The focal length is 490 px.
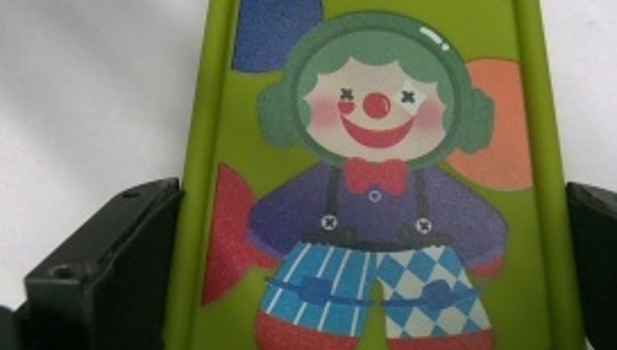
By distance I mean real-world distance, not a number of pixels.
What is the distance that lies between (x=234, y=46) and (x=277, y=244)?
40 millimetres

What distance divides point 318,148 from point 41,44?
8.0 centimetres

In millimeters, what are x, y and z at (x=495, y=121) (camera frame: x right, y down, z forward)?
(34, -10, 87)

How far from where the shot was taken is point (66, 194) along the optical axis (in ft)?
0.351

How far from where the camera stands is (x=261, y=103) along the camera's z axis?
3.53 inches

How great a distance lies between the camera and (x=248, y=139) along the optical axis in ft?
0.286

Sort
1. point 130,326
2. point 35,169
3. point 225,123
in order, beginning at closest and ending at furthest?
point 130,326 → point 225,123 → point 35,169

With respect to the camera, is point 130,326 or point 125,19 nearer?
point 130,326

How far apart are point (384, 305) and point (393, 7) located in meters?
0.057

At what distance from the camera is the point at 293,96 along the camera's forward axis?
90 mm

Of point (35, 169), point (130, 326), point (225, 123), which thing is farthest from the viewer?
point (35, 169)

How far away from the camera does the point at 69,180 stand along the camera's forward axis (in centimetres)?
10.8

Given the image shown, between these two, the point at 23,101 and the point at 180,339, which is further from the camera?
the point at 23,101

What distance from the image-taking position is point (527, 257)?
7.9cm

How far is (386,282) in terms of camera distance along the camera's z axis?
0.077 meters

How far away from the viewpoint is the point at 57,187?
0.107 m

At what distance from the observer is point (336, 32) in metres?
0.095

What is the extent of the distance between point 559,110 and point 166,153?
90mm

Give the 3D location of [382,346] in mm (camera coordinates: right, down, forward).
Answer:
(11, 26, 74)

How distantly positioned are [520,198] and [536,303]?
17 millimetres

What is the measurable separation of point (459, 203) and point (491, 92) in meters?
0.023

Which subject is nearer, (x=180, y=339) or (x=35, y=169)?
(x=180, y=339)

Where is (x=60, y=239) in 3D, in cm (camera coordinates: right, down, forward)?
(-5.2, 1.3, 10.3)
